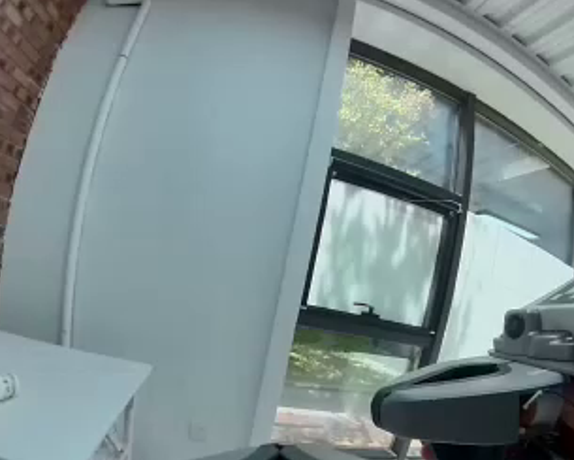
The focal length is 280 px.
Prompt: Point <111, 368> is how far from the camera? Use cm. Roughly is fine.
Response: Around 73 cm.

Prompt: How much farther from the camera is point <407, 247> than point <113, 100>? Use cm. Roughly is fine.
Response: I'd say 49 cm.

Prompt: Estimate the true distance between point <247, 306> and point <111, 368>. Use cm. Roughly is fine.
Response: 56 cm or so.

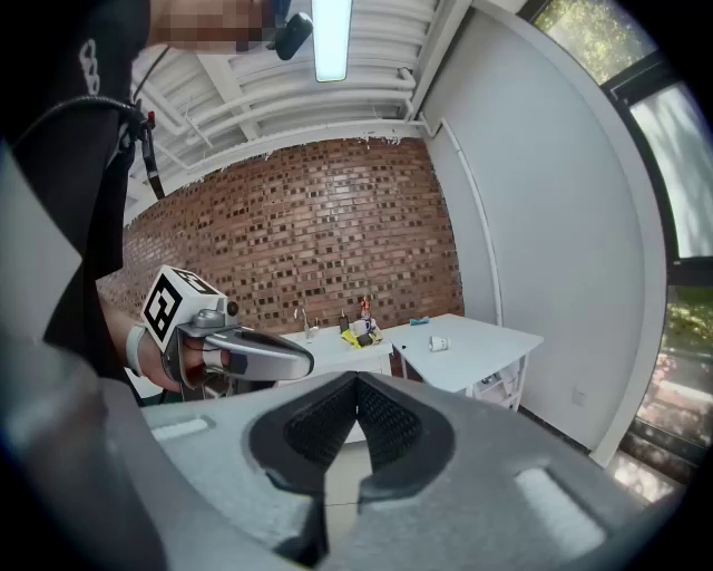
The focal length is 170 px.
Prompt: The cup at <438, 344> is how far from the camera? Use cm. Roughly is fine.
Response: Around 71 cm.

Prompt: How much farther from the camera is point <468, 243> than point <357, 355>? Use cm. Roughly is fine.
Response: I'd say 39 cm.

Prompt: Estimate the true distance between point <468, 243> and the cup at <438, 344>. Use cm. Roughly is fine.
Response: 94 cm or so.

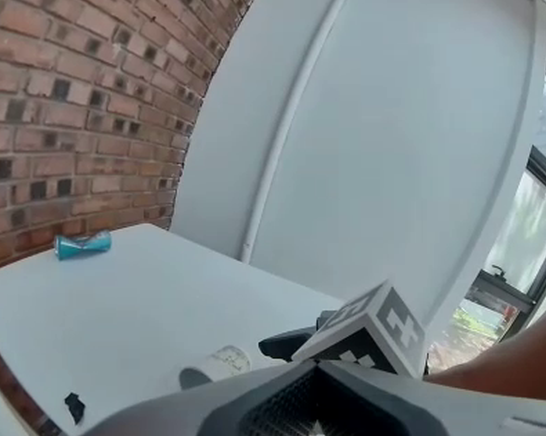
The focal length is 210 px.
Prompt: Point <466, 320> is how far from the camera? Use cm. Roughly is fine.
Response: Around 125 cm.

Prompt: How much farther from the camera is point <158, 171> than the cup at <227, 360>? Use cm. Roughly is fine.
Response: I'd say 60 cm.

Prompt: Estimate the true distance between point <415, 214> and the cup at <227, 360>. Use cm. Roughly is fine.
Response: 80 cm or so.

